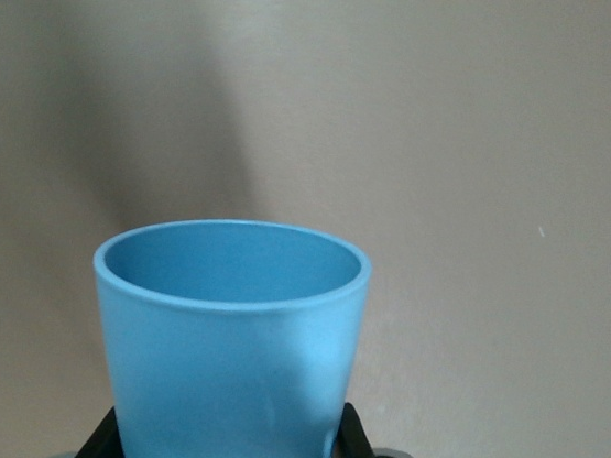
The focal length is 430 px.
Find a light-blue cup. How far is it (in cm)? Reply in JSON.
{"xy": [232, 316], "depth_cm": 9.9}
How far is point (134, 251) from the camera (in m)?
0.145
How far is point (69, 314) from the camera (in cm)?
29.8
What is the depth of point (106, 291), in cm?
10.9
